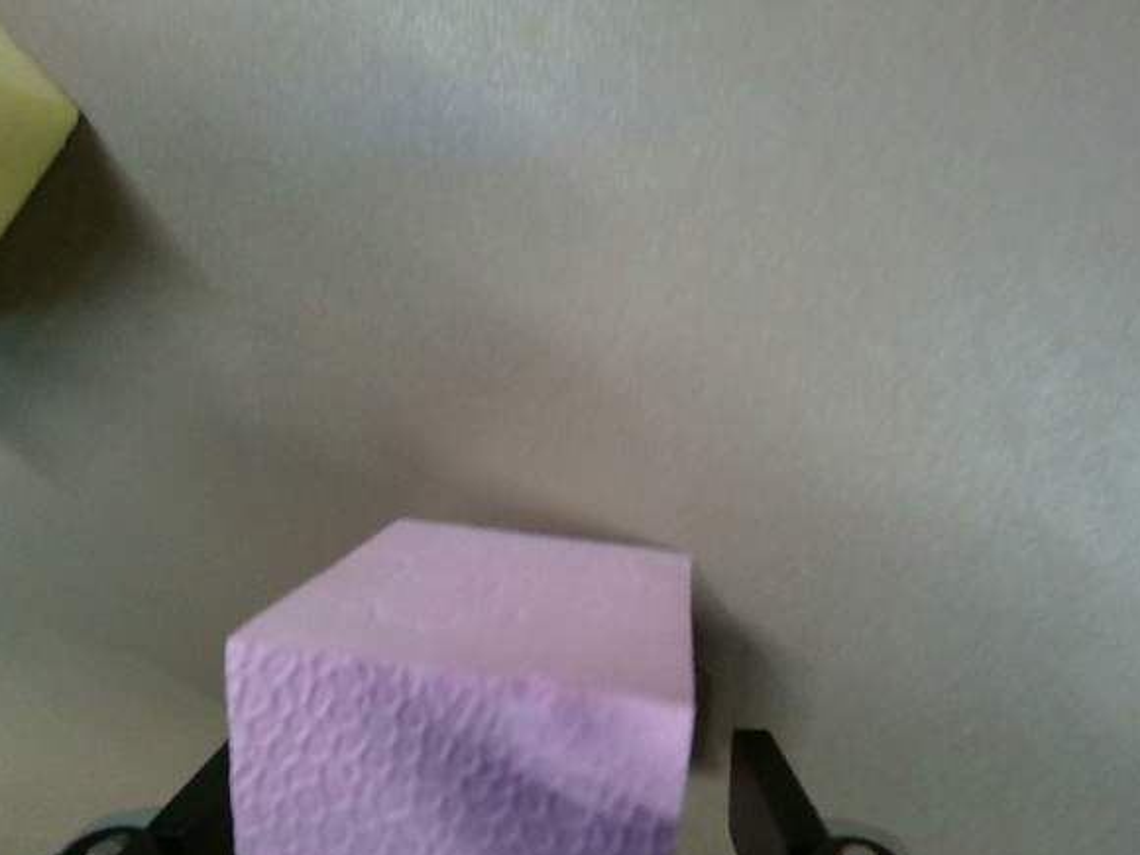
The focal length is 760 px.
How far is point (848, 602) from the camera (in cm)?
14.5
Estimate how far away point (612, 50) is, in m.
0.132
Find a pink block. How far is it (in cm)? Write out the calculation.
Location: (460, 712)
Edge pixels: (230, 732), (690, 732)
Size in pixels = 690 - 230 = 460 px
Physical size ≈ 5.8 cm
Distance from the camera = focal length · physical size / size in pixels = 760 · 5.8 / 460 = 9.6 cm
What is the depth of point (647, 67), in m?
0.131
